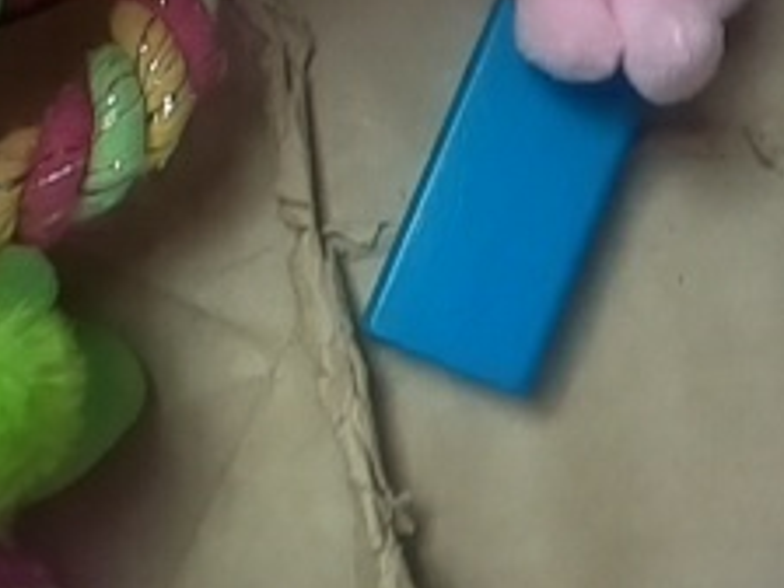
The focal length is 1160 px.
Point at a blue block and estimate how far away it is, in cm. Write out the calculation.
Location: (530, 155)
Edge pixels: (428, 162), (596, 231)
Size in the image = √((596 − 428)² + (231 − 162)²) = 182 px
Physical size ≈ 3.0 cm
Depth = focal length × physical size / size in the image = 1160 × 3.0 / 182 = 19.1 cm
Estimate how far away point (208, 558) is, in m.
0.206
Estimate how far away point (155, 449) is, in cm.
21.0
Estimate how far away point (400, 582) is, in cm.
18.4
